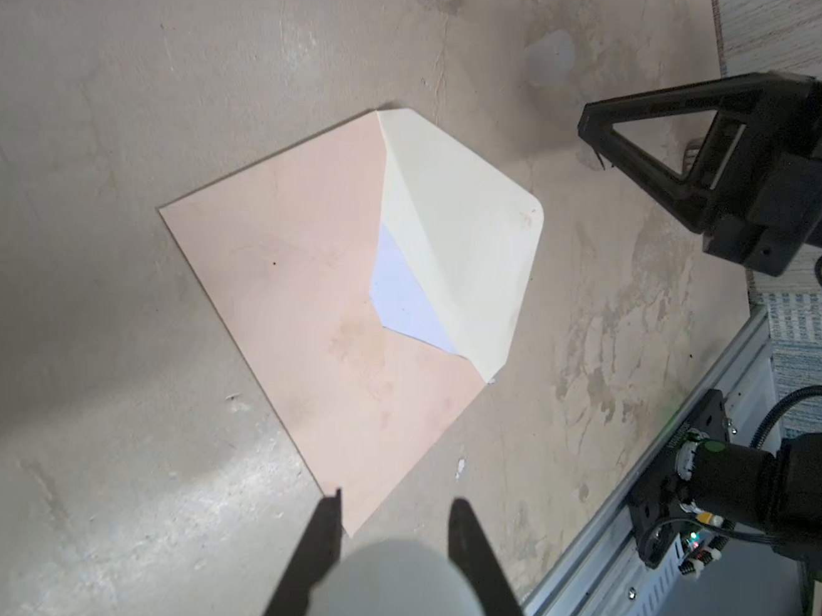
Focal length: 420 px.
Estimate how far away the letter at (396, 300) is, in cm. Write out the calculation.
Real size: about 2.8 cm
Opposite edges: (376, 312), (421, 287)
Apparent size = sqrt((421 - 376)^2 + (312 - 287)^2) = 51 px
Depth = focal length * real size / apparent size = 420 * 2.8 / 51 = 23.1 cm
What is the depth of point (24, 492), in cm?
13.6
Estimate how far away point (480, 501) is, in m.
0.255
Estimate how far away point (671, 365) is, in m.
0.408
